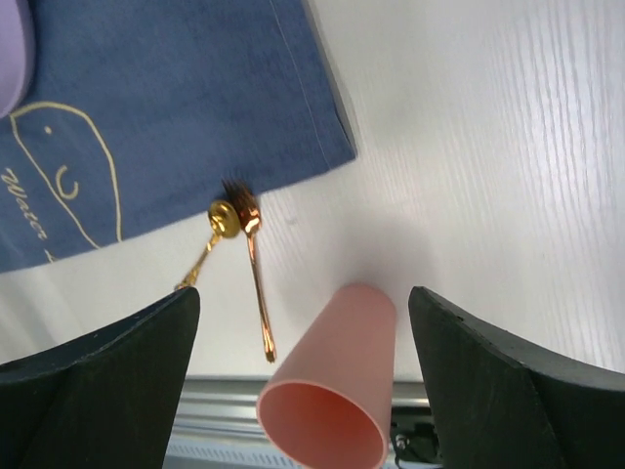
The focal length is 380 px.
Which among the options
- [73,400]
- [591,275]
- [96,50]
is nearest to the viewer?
[73,400]

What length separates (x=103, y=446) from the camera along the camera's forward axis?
0.079 m

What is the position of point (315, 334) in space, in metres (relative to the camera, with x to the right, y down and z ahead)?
(0.002, 0.066, 0.262)

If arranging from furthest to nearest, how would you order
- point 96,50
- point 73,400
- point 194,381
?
point 194,381, point 96,50, point 73,400

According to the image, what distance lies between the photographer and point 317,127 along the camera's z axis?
10.96 inches

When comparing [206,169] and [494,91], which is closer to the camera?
[494,91]

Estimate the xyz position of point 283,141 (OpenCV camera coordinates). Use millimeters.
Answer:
(-22, -74, 292)

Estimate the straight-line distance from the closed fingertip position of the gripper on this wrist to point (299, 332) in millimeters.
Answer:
248

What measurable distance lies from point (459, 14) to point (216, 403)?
481 mm

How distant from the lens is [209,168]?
1.070 ft

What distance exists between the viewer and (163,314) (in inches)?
4.38

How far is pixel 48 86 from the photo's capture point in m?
0.340

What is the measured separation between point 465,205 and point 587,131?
83 millimetres

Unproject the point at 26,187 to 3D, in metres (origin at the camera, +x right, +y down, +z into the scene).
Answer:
(-0.314, -0.056, 0.415)

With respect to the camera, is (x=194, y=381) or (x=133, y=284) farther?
(x=194, y=381)

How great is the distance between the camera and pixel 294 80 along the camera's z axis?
0.268 metres

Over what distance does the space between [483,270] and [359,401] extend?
0.483ft

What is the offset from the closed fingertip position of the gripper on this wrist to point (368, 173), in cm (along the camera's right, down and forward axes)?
(4.6, -6.8, 13.6)

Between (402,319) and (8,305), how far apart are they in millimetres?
563

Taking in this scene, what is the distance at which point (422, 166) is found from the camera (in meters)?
0.270

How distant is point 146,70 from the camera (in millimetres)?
301

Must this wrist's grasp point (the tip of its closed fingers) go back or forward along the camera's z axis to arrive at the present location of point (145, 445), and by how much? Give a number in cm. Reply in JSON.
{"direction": "back", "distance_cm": 5.0}

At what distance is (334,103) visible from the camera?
0.267 metres

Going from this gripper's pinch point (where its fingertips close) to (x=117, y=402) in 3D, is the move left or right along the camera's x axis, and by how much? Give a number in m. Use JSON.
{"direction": "left", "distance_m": 0.040}

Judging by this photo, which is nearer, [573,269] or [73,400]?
[73,400]

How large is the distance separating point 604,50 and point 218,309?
37.5 centimetres

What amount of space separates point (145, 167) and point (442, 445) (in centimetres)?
32.8
